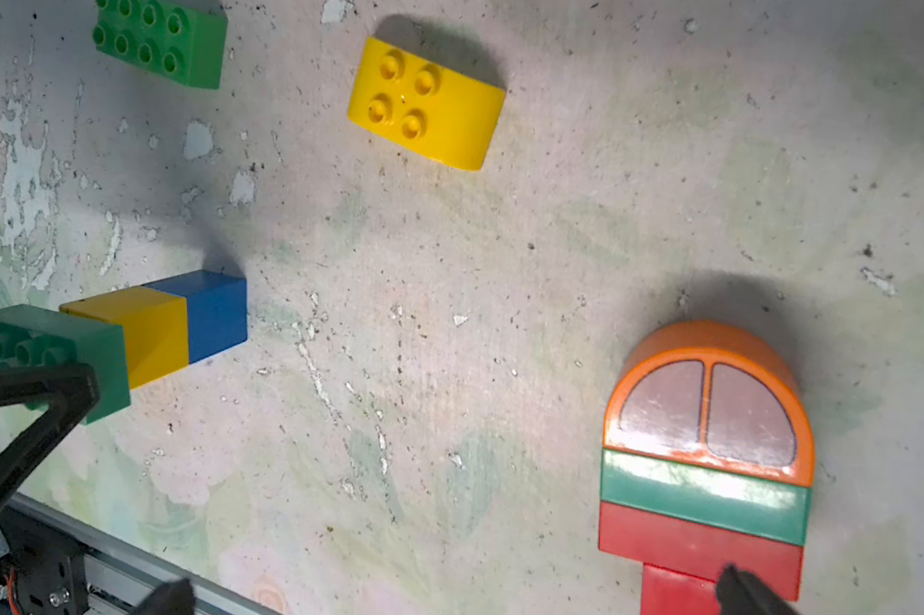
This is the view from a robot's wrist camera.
- Estimate the left/right move needed to align the gripper with the studded yellow brick at <419, 103>. In cm, please.
- left: 1.0 cm
- The green brick at <165, 38> is the target. How far do I shift sideways and vertically to align? In cm, please.
- left: 13.1 cm, up: 5.5 cm
- How far should the end effector advance along its axis to be level with the green brick at <165, 38>? In cm, please.
- 22.5 cm
